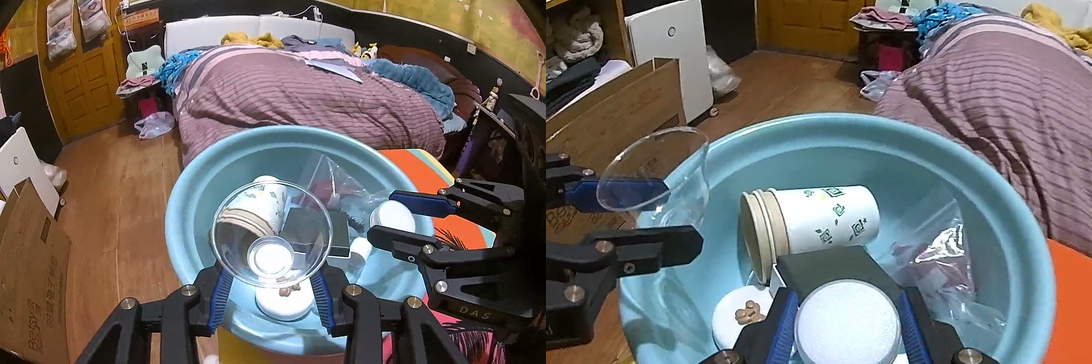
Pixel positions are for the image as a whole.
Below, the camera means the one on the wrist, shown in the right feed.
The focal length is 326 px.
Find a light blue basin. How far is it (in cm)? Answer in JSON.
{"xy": [1024, 226], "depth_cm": 19.3}
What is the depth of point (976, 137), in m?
0.485
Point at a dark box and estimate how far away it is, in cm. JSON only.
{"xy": [839, 266], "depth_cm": 22.0}
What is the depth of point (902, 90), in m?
0.661
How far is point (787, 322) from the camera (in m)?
0.102
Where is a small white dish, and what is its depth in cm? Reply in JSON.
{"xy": [731, 322], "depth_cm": 20.3}
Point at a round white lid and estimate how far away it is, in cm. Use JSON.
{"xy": [848, 332], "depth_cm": 10.5}
